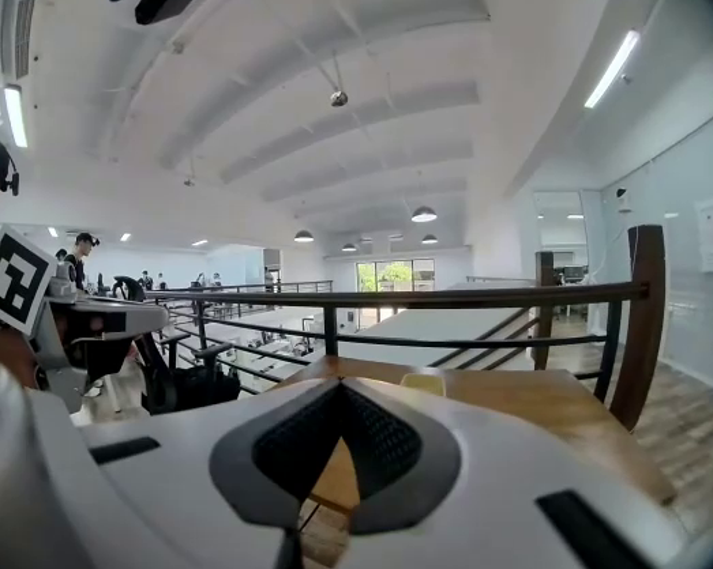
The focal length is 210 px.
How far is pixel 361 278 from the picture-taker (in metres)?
7.031

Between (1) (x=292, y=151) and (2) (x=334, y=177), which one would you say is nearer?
(1) (x=292, y=151)

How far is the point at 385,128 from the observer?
10.855 ft

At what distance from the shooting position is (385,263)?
264.95 inches

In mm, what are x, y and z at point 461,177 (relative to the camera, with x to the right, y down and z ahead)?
(2776, -2773, 4763)

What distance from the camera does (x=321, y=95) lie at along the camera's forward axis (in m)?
2.478

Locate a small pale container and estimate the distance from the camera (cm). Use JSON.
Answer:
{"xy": [423, 381], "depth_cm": 61.0}

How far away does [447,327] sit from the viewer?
2333mm

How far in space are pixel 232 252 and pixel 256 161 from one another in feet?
10.176

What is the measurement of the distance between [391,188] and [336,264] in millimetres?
3137

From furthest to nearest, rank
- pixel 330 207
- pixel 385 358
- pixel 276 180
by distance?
1. pixel 330 207
2. pixel 276 180
3. pixel 385 358

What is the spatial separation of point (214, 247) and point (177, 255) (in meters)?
1.150

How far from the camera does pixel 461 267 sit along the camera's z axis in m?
5.915

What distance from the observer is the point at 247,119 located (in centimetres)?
270.0

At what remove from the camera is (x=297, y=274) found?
642.6 centimetres

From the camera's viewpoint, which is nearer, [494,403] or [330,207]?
[494,403]

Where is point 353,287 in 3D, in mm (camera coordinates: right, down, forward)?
(-88, 114, 6953)

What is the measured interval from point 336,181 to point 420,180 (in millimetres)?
2228
